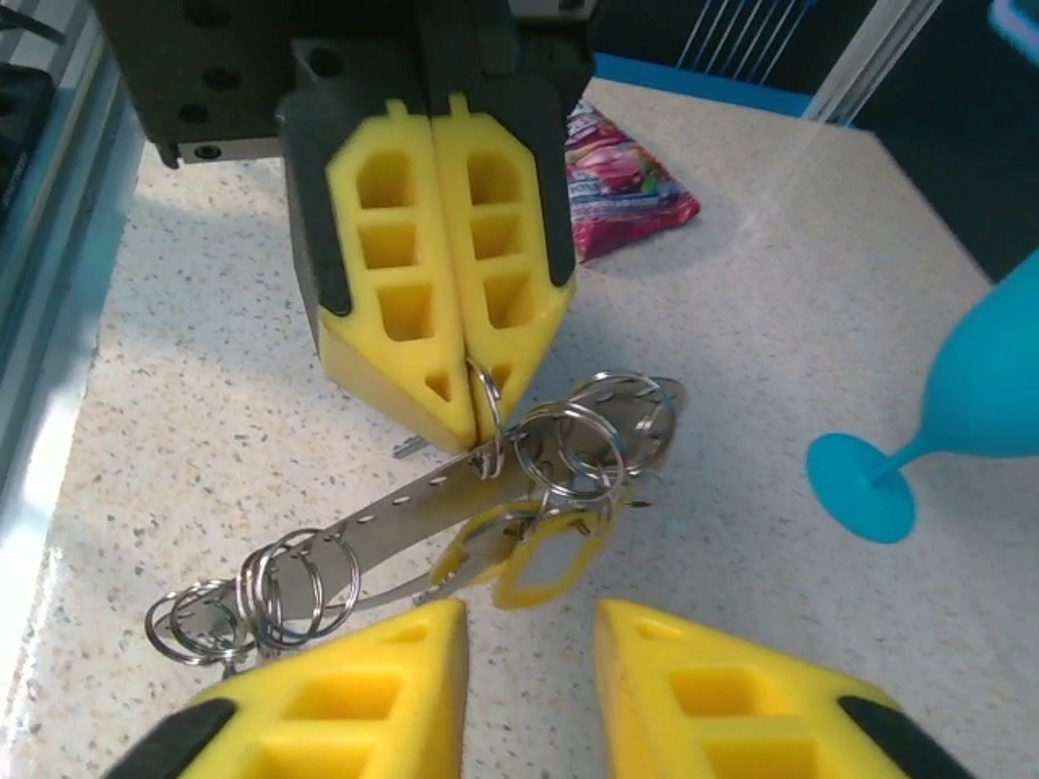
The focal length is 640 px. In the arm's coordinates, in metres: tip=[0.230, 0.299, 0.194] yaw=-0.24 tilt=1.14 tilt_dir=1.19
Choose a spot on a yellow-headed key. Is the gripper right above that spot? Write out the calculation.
Yellow-headed key: at (552, 560)
Spot straight below the gripper: below the picture
Error right in the picture ≈ 0.019 m
Error up in the picture ≈ 0.029 m
Picture right, in the arm's axes = (cos(yaw), sin(yaw)) = (cos(-0.24), sin(-0.24)) = (0.971, -0.238)
Picture up, in the arm's axes = (-sin(yaw), cos(yaw)) = (0.238, 0.971)
Move = error right × picture right + error up × picture up = 0.019 × (0.971, -0.238) + 0.029 × (0.238, 0.971) = (0.025, 0.024) m
New position = tip + move = (0.230, 0.299) + (0.025, 0.024) = (0.255, 0.323) m
Distance to move = √(0.025² + 0.024²) = 0.035 m
Lined up (within 0.02 m)? 0.035 ≥ 0.02, so no
